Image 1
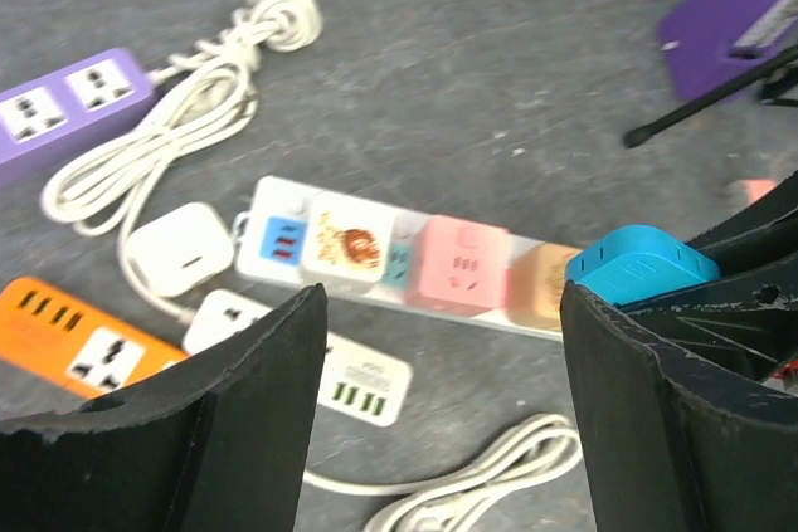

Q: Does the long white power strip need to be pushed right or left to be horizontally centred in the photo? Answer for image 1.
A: right
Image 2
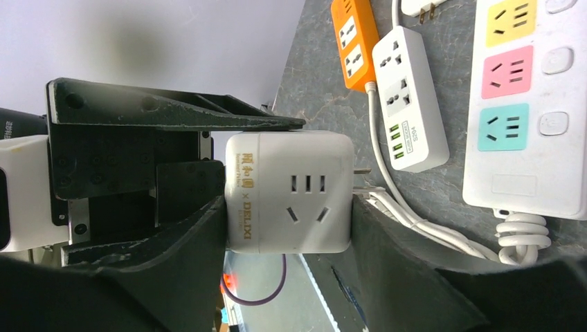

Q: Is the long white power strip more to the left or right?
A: right
